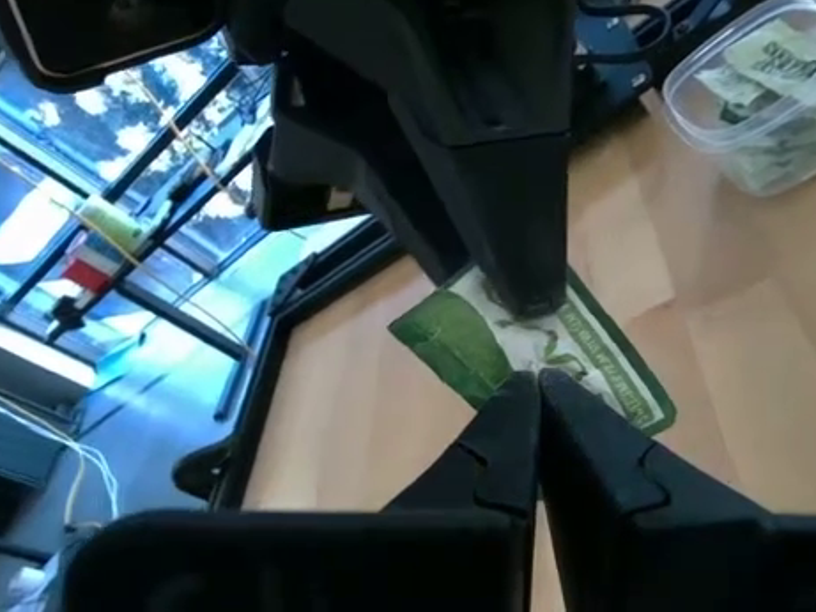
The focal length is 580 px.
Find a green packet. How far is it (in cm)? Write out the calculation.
Pixel: (478, 345)
Edges: (398, 319), (639, 356)
Span in the image = √((639 - 398)² + (356 - 319)²) = 244 px
Physical span ≈ 5.0 cm
Distance from the camera = focal length × physical span / span in the image = 580 × 5.0 / 244 = 11.9 cm
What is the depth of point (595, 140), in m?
0.433
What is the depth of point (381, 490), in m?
0.366
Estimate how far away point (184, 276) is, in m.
3.681
